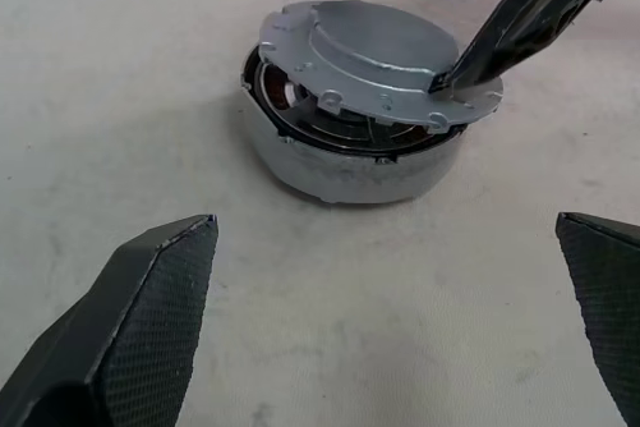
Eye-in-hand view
I'd like to know the width of the squat silvery round motor housing. Roughly is fine.
76 mm.

how far away is the squat silvery round motor housing from the camera in this shot
Roughly is fine.
157 mm.

